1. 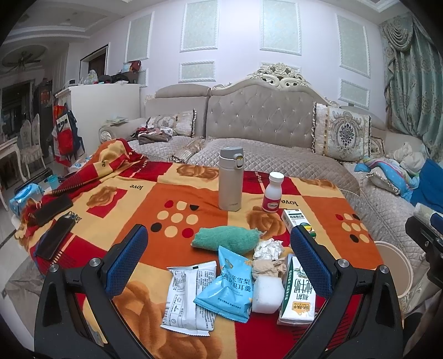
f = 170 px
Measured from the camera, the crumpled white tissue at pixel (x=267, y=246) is 0.319 m away.
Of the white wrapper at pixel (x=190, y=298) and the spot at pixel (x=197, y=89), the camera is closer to the white wrapper at pixel (x=190, y=298).
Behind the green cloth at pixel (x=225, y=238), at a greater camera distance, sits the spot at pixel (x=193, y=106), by 1.464 m.
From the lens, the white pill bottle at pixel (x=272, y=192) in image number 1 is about 0.437 m away.
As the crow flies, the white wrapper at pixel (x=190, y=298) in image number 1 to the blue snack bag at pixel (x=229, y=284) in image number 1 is 0.064 m.
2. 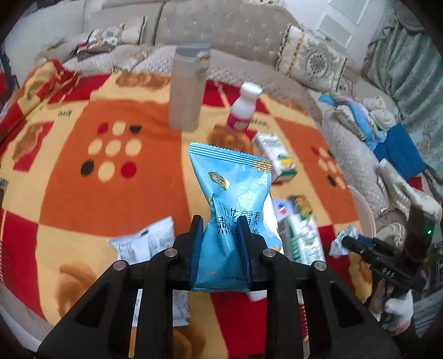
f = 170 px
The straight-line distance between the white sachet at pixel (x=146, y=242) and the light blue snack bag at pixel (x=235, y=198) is 0.116 m.
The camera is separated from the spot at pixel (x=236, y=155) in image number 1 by 0.389 m.
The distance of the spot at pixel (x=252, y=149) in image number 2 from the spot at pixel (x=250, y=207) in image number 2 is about 0.238 m.
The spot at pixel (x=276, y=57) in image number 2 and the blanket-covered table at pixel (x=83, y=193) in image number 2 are 1.658 m apart.
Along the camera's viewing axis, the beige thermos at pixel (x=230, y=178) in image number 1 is 0.415 m out.
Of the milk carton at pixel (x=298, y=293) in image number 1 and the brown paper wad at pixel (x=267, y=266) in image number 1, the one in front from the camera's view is the milk carton.
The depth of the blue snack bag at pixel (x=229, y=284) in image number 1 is 0.222 m.
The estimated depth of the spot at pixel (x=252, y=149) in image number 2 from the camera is 0.342 m.
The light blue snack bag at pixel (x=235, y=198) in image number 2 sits 0.122 m from the camera.
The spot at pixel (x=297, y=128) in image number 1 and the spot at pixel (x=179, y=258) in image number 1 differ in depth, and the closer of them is the spot at pixel (x=179, y=258) in image number 1.
